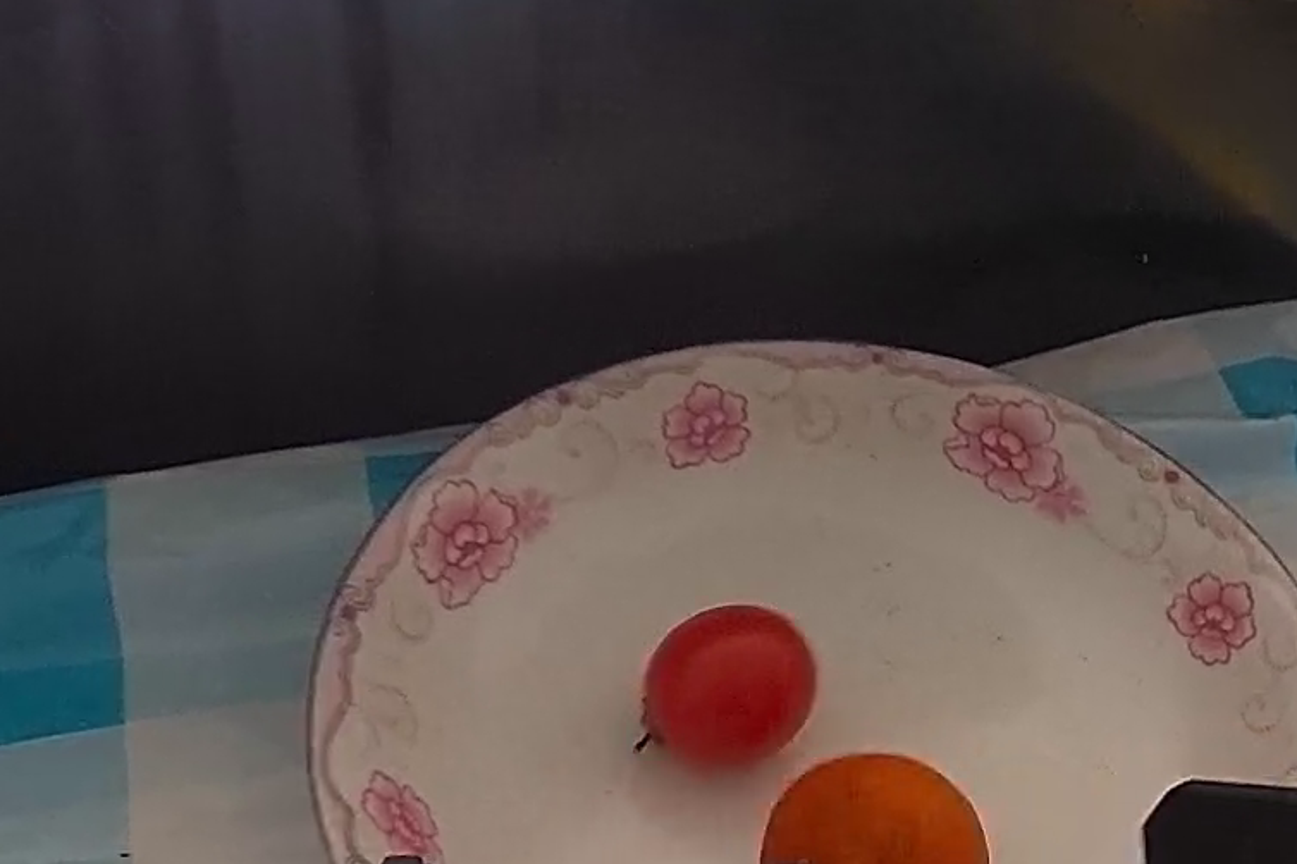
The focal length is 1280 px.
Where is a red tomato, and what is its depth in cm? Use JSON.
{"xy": [733, 685], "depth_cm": 21.7}
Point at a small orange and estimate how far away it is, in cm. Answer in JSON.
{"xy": [879, 849], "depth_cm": 18.1}
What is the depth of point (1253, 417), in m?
0.301
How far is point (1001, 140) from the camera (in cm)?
26.5
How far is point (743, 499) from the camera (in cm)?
26.6
